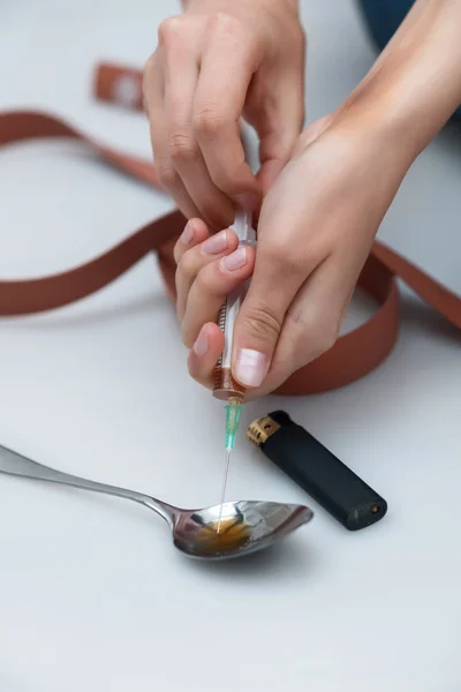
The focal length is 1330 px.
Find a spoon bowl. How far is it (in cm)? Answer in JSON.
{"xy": [236, 528], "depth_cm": 53.2}
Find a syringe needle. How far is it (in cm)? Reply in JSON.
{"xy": [224, 488], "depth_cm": 56.2}
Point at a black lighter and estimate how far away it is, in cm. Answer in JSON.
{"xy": [317, 471], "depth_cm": 55.5}
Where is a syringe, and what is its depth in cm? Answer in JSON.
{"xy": [225, 361], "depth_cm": 55.9}
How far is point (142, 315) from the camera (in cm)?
66.9
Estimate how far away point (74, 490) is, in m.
0.56
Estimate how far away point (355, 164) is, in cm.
54.2
